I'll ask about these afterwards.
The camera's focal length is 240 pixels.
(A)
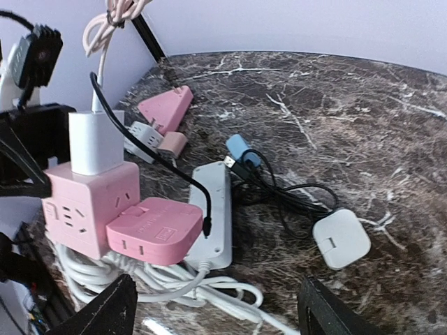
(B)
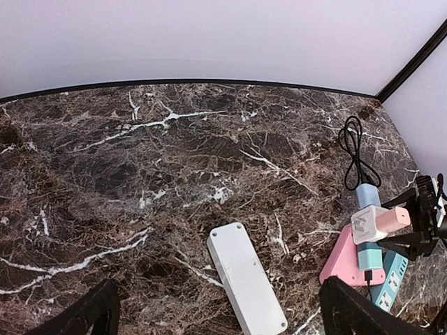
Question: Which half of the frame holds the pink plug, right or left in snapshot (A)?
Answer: Left

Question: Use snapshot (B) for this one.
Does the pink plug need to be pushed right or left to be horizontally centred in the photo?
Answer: Left

